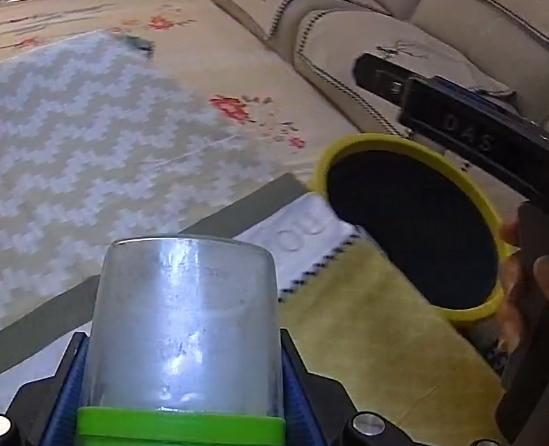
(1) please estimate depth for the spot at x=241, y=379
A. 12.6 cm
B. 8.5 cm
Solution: B.
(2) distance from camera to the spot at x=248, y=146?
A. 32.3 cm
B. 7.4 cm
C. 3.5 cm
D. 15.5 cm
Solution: A.
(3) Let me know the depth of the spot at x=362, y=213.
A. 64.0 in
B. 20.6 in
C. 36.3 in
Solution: B.
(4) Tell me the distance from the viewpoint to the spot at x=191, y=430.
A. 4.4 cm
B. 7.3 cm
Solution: B.
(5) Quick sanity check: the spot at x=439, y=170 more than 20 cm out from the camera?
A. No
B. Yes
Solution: B.
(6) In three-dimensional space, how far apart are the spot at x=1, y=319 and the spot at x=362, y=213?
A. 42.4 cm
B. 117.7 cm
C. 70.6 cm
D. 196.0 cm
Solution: A.
